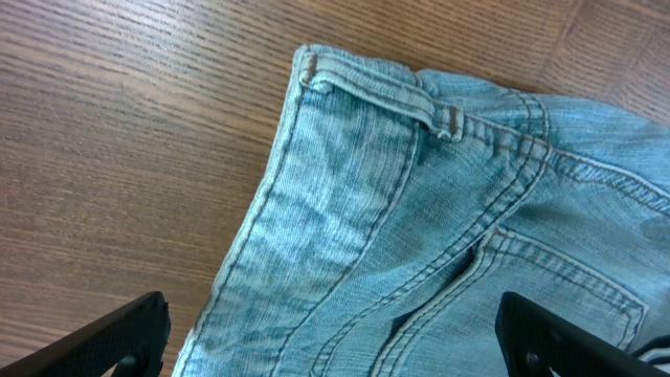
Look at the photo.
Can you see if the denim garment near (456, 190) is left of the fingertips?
no
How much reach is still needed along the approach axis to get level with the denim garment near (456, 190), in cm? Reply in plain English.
In the gripper's forward direction, the gap from the tips to the denim garment near (456, 190) measures 5.4 centimeters.
